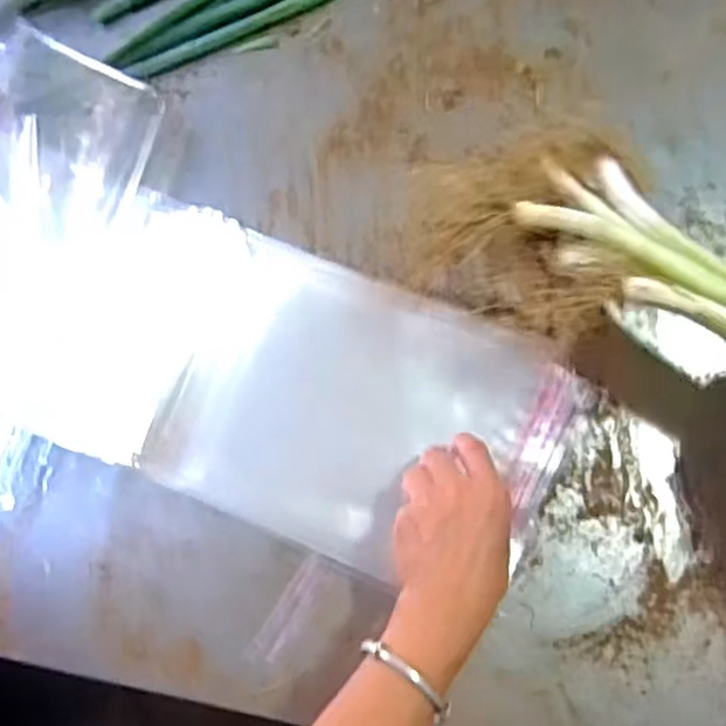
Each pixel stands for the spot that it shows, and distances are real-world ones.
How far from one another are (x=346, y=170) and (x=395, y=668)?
15.38 inches

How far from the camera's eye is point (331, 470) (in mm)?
557

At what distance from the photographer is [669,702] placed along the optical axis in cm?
50.2

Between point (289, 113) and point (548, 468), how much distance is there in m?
0.35

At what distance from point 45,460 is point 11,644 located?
153mm

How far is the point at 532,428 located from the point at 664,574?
5.58 inches

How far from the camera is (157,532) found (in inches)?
21.90

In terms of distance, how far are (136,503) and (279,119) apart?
325 mm

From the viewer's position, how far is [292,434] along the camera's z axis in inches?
22.05

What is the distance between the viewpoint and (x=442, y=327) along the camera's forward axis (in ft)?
1.86

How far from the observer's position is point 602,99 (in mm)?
630

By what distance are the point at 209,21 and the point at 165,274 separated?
0.22 meters

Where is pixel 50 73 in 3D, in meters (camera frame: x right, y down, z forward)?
(-0.260, -0.225, 0.676)

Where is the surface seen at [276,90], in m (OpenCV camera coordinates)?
(-0.072, -0.203, 0.660)

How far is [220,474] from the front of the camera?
55.8 cm

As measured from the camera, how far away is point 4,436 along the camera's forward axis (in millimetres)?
579

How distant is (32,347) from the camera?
0.59 m

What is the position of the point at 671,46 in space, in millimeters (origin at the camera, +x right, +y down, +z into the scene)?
(226, -220, 636)
